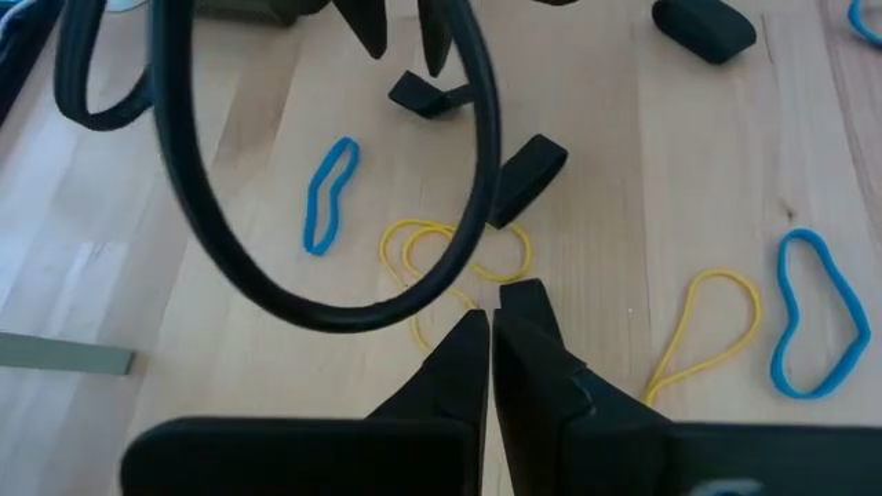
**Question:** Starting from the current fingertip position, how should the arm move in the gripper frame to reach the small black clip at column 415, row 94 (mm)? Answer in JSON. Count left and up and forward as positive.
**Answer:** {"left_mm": 29, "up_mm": 53, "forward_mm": 198}

